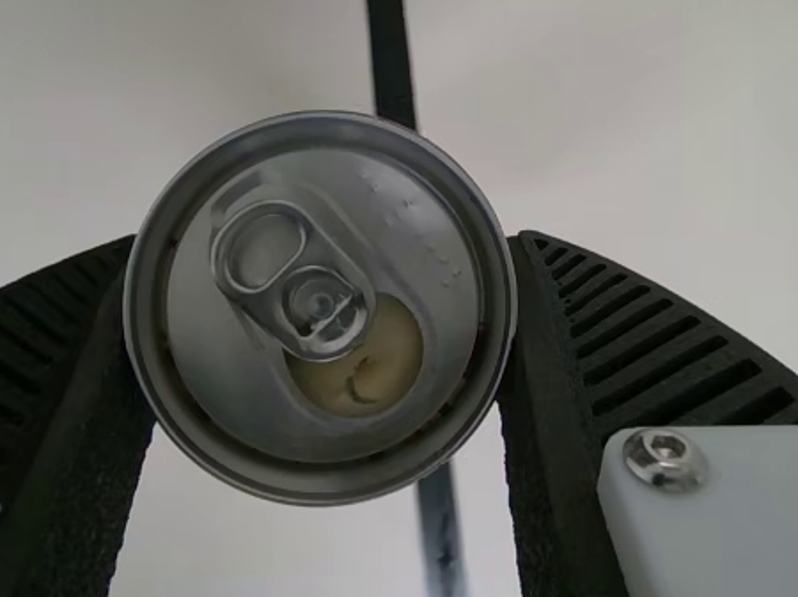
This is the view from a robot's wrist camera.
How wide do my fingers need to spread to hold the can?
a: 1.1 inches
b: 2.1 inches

b: 2.1 inches

